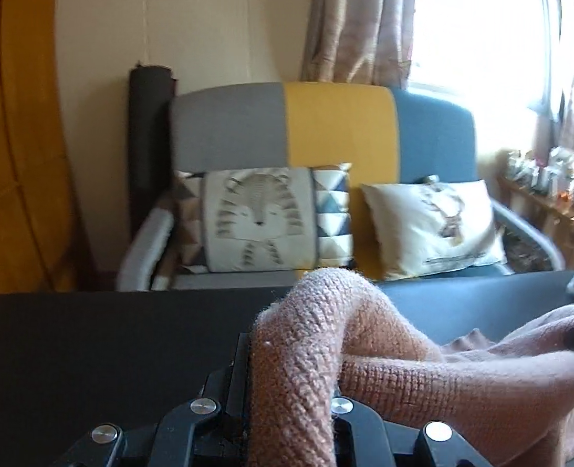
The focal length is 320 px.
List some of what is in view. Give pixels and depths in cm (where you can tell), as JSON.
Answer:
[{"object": "black table", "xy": [62, 356], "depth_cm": 36.1}, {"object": "pink knitted garment", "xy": [429, 372]}, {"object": "cluttered shelf", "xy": [561, 193]}]

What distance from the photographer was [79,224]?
123.2cm

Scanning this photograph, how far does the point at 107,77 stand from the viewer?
1.07 metres

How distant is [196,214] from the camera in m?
0.91

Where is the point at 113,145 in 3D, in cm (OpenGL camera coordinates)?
(-71.4, 38.3, -118.9)

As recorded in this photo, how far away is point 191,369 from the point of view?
367 millimetres

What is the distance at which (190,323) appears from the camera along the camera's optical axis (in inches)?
17.56

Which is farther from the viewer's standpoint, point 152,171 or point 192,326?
point 152,171

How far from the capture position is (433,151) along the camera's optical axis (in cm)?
107.0

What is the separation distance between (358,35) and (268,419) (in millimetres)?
1256

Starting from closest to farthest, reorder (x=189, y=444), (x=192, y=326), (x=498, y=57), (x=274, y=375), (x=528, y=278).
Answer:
(x=189, y=444)
(x=274, y=375)
(x=192, y=326)
(x=528, y=278)
(x=498, y=57)

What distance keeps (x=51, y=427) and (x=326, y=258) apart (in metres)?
0.82

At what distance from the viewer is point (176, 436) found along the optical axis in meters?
0.06

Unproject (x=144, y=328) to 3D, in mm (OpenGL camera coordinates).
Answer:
(-208, -137, -430)

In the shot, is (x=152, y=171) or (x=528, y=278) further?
(x=152, y=171)

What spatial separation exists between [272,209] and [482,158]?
3.774ft

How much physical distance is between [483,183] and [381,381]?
119.6cm

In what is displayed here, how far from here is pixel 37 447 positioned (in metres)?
0.23
